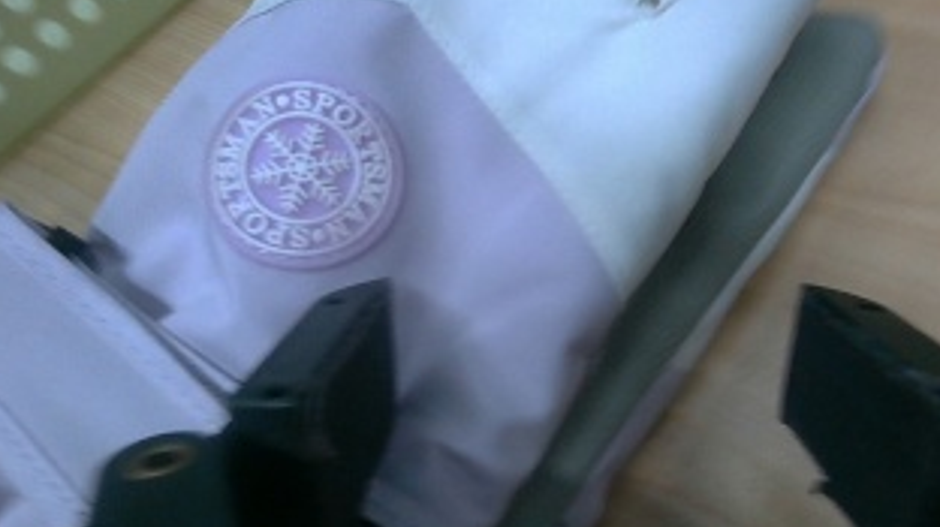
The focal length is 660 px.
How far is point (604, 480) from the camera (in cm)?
12.3
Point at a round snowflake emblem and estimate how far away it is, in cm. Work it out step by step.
Pixel: (302, 173)
Edge pixels: (206, 176), (402, 176)
Size in the image = 402 - 206 = 196 px
True size ~ 2.7 cm
Depth = focal length * true size / size in the image = 660 * 2.7 / 196 = 9.1 cm
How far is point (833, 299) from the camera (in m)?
0.089
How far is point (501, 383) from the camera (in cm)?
9.2
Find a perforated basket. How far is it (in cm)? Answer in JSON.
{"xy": [10, 31], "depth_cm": 22.4}
